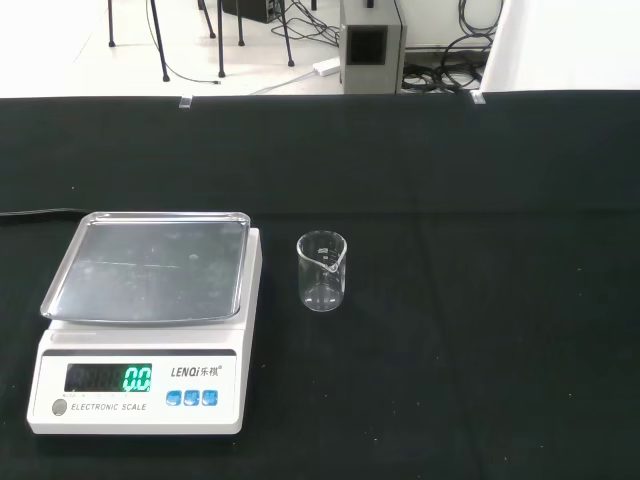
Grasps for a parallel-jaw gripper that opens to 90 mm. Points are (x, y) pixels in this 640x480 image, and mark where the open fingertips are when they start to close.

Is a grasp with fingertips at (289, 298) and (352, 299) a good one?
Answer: No

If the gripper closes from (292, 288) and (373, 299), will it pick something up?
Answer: No

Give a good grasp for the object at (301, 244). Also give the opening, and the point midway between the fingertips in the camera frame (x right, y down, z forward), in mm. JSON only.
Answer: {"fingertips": [[287, 264], [355, 265]], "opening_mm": 73, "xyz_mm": [-2, 26, 659]}

